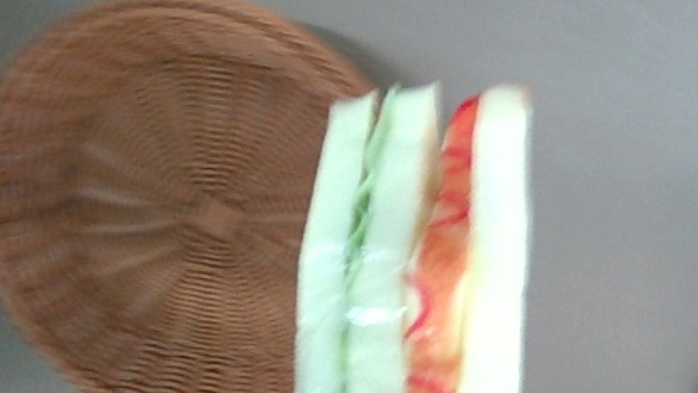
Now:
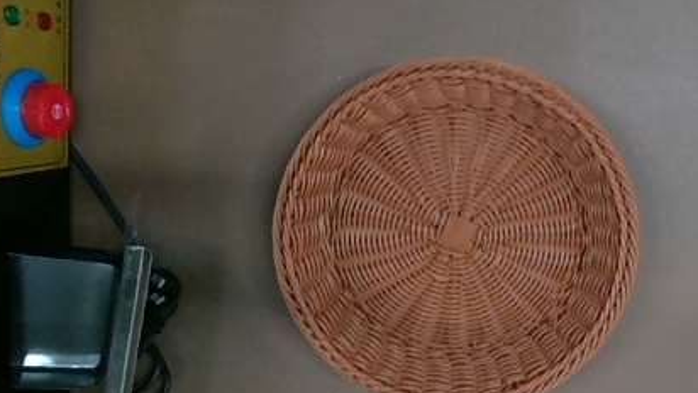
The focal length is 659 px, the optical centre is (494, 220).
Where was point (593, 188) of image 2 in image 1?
hidden
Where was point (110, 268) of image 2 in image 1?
out of view
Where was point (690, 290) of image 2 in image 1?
hidden
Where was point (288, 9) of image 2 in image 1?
out of view
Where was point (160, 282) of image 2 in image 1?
out of view
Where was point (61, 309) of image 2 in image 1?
out of view
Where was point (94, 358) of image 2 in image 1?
out of view
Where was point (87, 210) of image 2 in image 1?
out of view
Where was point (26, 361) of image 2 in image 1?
out of view
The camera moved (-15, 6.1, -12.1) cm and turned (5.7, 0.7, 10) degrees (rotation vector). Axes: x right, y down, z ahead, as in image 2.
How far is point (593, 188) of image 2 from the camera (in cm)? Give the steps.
Match in image 1: hidden, so can't triangulate
Depth by eye ≈ 54.8 cm
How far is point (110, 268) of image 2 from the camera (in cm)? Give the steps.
Match in image 1: out of view, so can't triangulate
Depth by eye ≈ 50.1 cm
